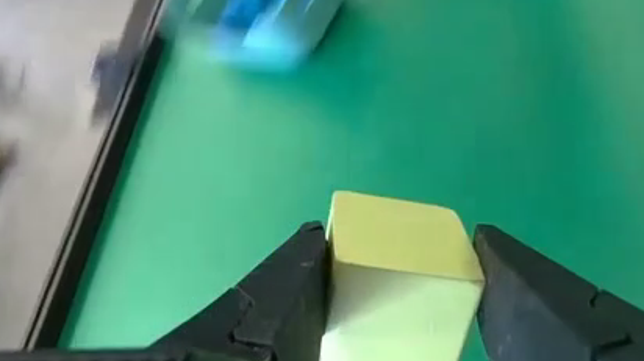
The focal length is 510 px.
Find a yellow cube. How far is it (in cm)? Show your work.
Location: (388, 286)
Endpoints: (330, 288), (476, 308)
Apparent size = √((476 − 330)² + (308 − 288)²) = 147 px
True size ≈ 2.7 cm
Distance = focal length × true size / apparent size = 510 × 2.7 / 147 = 9.4 cm
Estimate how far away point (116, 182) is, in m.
0.471
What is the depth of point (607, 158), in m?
0.256
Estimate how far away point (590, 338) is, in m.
0.062
